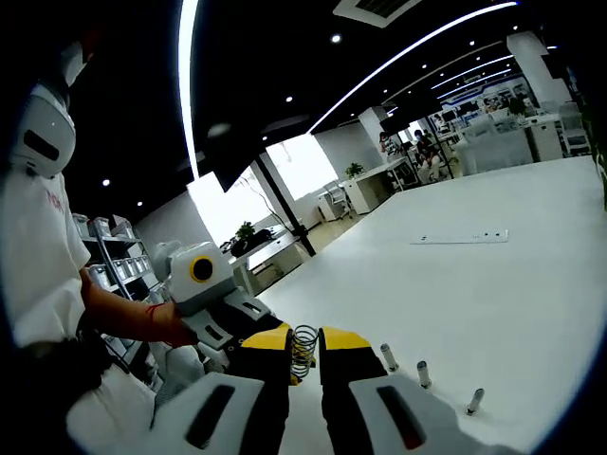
The range offset of pixel (254, 204) beyond pixel (397, 149) is 3 feet.
Seen from the camera, pixel (450, 125) lies at a depth of 15 feet.
In camera coordinates, pixel (336, 209) has a depth of 16 feet.
When pixel (394, 336) and pixel (430, 346) are compared by distance to the camera, the closer is pixel (430, 346).
Seen from the camera, pixel (304, 118) lies at a depth of 15 feet.
